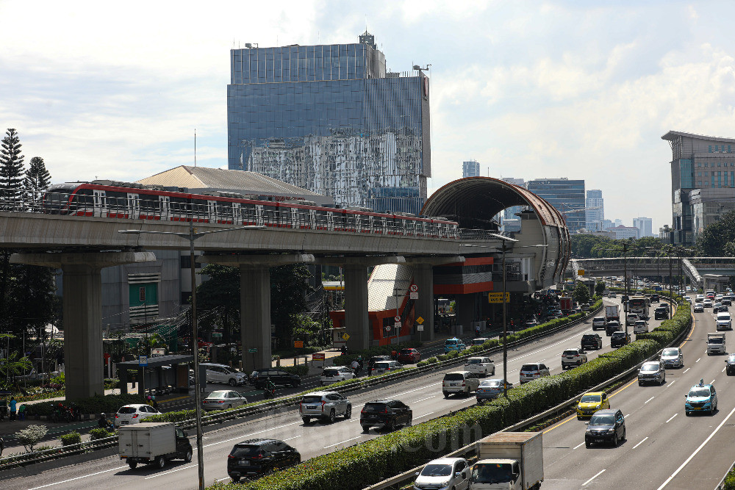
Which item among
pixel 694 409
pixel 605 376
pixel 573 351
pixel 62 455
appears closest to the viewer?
pixel 62 455

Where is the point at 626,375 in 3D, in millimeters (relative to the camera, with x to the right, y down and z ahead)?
(19271, 9676, 60719)

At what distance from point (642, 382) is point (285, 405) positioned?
83.2 feet

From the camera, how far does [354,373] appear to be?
218ft

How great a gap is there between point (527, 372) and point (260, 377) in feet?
66.1

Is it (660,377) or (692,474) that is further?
(660,377)

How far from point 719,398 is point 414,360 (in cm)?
3250

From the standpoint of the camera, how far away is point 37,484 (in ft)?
108

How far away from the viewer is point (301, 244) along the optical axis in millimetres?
67438

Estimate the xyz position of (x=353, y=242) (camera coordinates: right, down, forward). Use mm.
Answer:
(-1266, -274, 76000)

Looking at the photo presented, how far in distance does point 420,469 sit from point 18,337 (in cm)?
5344

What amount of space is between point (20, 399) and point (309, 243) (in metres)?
25.0

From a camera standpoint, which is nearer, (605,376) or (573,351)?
(605,376)

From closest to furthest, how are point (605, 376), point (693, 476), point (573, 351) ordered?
point (693, 476), point (605, 376), point (573, 351)

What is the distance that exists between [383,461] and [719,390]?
33.7m

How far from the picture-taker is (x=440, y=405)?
168ft

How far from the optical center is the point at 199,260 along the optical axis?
64.9m

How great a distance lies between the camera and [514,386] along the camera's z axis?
59656 millimetres

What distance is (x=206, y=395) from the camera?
192 ft

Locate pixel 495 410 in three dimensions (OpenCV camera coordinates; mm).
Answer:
(6185, 8021, 39594)

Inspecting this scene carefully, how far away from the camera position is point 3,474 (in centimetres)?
3494

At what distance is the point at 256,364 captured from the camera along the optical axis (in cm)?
6806
